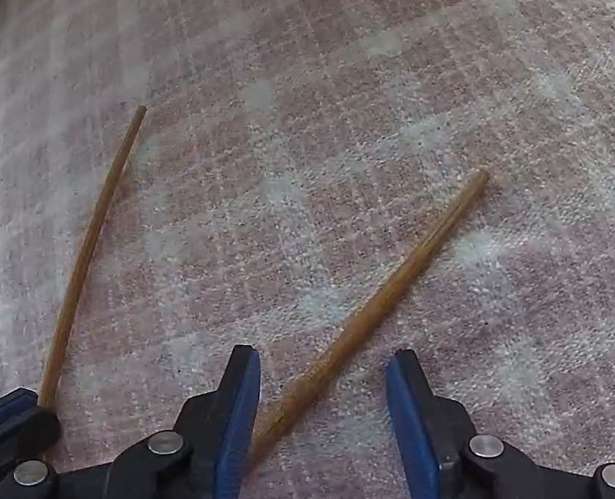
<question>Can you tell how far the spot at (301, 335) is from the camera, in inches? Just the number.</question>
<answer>5.4</answer>
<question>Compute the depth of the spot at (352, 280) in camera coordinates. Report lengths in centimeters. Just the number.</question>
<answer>13.6</answer>
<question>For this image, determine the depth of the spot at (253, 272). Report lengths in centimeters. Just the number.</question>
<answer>14.5</answer>
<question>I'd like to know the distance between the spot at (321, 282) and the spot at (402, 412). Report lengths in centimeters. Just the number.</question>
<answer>5.1</answer>
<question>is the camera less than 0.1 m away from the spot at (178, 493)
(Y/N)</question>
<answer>Y</answer>
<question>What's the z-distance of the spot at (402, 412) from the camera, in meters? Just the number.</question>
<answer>0.100</answer>
